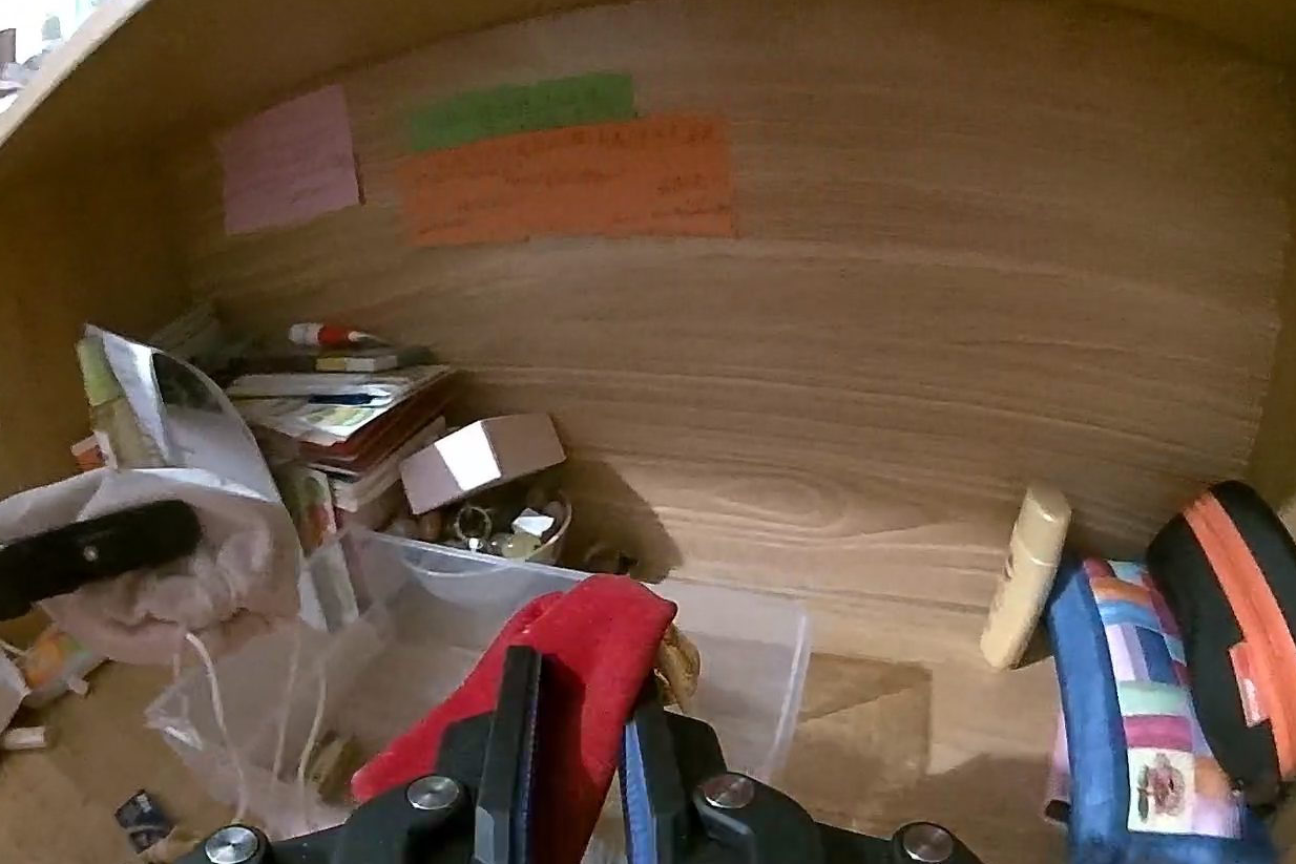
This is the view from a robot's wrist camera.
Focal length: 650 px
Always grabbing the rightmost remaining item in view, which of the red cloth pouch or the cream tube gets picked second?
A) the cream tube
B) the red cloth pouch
B
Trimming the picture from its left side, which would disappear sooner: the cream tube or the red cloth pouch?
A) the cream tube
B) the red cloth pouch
B
